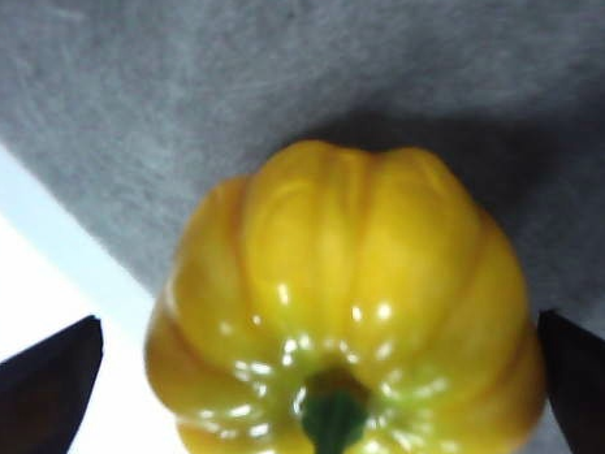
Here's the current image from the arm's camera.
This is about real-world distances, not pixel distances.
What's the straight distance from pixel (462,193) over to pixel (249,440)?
About 0.061 meters.
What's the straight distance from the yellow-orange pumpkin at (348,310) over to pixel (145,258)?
About 0.089 meters.
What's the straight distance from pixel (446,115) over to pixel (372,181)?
About 0.038 meters.
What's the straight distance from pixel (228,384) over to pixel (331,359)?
About 0.019 meters.
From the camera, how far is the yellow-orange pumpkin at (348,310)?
About 0.099 meters.
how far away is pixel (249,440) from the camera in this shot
About 0.110 meters.
